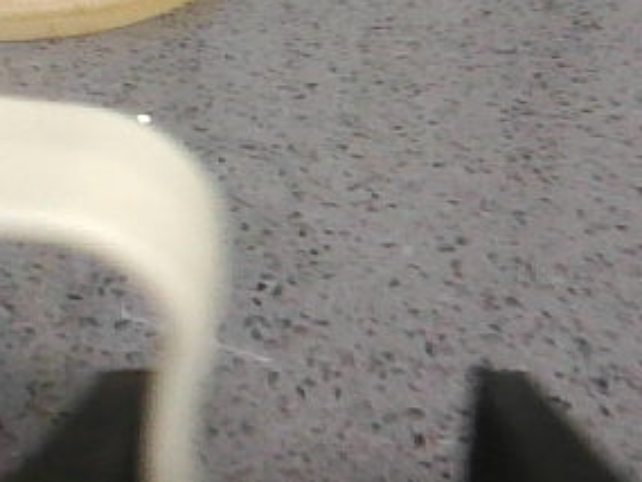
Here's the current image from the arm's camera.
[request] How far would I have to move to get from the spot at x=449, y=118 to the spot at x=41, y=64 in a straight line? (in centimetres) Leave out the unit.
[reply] 10.3
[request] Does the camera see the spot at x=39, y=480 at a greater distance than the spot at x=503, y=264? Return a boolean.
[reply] false
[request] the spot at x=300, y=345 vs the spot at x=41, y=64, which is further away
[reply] spot at x=41, y=64
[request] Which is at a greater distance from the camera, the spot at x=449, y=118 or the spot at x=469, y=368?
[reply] spot at x=449, y=118
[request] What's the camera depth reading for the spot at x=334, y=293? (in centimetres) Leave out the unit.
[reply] 21.2
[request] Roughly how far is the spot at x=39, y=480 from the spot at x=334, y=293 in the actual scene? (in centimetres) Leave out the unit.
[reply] 12.6
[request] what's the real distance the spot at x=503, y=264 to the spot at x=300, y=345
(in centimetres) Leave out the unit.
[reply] 4.9
